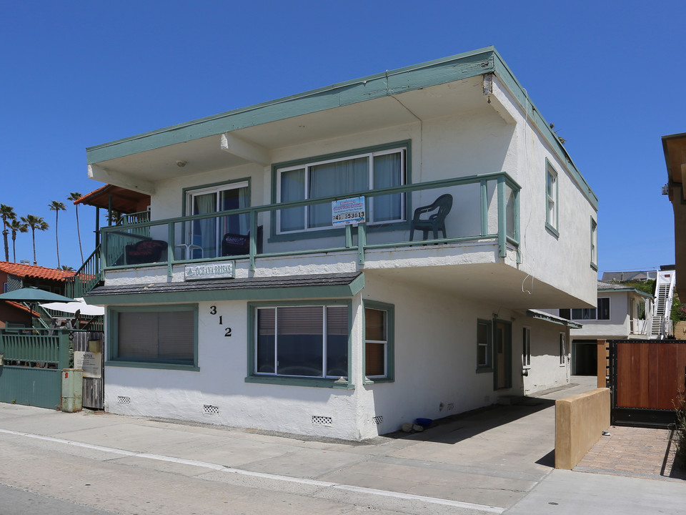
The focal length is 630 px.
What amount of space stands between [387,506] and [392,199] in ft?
20.4

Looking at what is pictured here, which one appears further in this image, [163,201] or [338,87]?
[163,201]

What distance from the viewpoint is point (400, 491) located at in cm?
756

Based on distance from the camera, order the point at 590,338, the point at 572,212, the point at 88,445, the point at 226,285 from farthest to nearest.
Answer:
the point at 590,338 > the point at 572,212 > the point at 226,285 > the point at 88,445

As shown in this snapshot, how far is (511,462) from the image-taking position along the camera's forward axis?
9313 mm

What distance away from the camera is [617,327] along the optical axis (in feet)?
111

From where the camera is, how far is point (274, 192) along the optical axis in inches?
535

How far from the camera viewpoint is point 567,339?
29.3 m

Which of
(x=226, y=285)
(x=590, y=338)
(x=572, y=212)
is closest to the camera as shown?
(x=226, y=285)

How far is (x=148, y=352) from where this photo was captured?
1425 centimetres

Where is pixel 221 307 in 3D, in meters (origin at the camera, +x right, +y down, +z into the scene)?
(-2.47, 1.02, 12.79)

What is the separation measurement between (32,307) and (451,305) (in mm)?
13319

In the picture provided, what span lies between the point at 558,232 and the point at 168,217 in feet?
30.6

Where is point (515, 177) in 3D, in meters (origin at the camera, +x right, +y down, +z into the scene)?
(3.06, -1.42, 11.02)

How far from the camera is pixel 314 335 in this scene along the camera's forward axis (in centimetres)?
1163

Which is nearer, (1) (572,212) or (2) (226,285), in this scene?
(2) (226,285)

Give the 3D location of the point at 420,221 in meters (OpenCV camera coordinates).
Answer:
(1.34, -0.63, 10.80)

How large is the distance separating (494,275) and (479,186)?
1.68m

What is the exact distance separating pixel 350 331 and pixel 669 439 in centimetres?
583

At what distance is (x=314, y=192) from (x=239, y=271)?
7.56ft

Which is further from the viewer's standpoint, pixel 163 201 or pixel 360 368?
pixel 163 201

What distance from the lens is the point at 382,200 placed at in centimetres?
1193

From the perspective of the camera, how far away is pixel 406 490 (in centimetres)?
763
